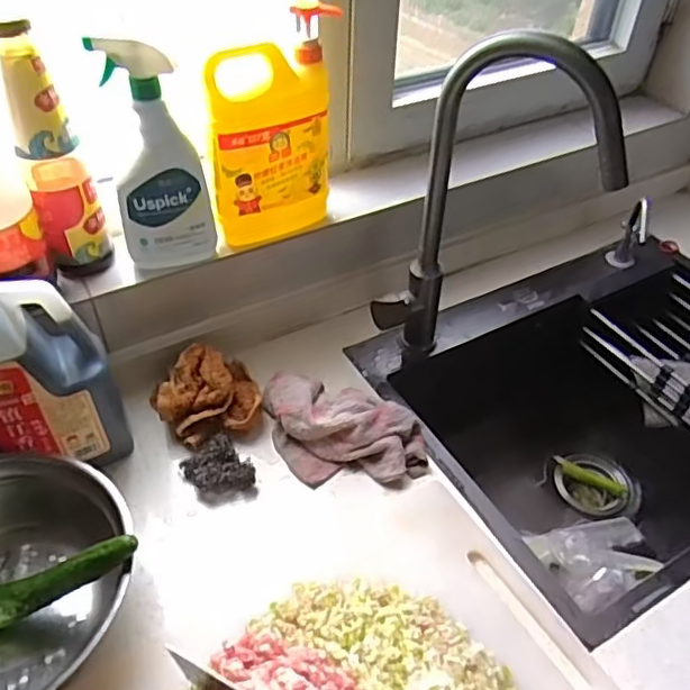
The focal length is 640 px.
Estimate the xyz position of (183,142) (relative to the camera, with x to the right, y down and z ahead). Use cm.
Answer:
(-17.5, -22.1, 70.1)

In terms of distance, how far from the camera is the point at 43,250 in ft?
2.263

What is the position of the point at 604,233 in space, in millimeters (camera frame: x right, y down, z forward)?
(456, -197, 1134)

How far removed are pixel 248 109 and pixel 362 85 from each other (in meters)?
0.252

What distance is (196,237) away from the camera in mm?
778

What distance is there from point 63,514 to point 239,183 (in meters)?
0.407

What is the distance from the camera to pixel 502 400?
137.4 cm

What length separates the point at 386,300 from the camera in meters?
0.854

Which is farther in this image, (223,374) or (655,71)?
(655,71)

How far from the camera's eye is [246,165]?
74.7cm

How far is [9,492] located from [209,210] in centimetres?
37.1

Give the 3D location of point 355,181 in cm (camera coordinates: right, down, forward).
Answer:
(1.6, -24.9, 98.0)

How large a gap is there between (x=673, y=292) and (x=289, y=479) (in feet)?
2.493

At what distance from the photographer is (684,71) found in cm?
118.5

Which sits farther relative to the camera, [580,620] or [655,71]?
[655,71]

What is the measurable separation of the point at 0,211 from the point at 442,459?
54.9 centimetres

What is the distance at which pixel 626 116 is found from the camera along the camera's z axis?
129.0cm

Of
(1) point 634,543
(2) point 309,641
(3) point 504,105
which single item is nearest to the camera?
(2) point 309,641

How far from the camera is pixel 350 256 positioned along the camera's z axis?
99.1cm

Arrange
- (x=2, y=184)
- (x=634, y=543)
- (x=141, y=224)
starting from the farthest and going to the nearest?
1. (x=634, y=543)
2. (x=141, y=224)
3. (x=2, y=184)

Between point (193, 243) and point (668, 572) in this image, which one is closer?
point (668, 572)

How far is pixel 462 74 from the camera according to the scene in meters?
0.649

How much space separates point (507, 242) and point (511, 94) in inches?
9.59
